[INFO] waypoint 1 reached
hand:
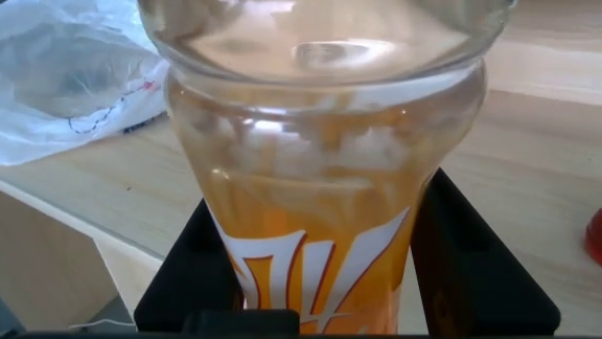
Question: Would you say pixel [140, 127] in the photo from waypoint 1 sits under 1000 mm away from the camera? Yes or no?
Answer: Yes.

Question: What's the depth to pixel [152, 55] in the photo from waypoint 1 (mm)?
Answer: 600

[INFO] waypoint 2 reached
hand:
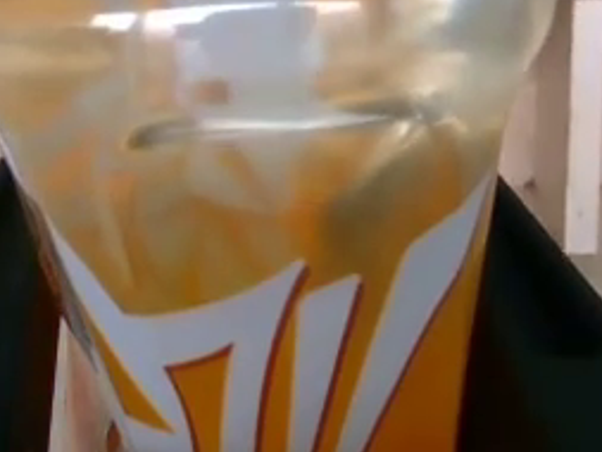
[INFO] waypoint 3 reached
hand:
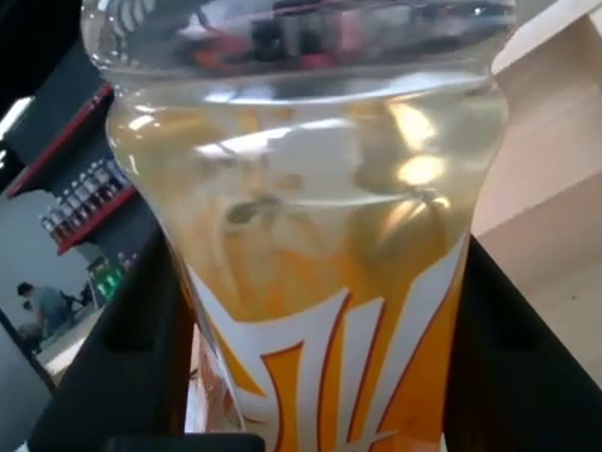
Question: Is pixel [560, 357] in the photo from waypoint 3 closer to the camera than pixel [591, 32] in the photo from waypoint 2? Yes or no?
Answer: Yes.

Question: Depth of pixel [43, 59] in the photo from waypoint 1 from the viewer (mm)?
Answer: 562

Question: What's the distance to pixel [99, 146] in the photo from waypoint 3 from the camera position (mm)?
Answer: 2134

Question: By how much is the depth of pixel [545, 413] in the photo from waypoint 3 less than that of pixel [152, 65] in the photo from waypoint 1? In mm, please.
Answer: 543

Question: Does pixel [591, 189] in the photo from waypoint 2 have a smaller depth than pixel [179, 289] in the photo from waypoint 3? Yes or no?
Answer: No.

